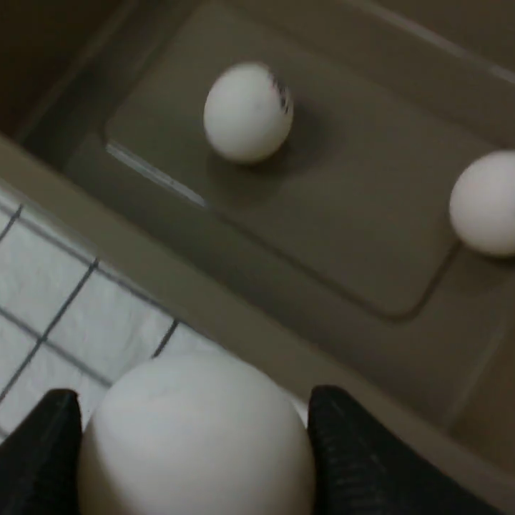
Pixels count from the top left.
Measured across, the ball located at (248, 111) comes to 4.1 cm.
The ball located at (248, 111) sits 27.7 cm from the camera.
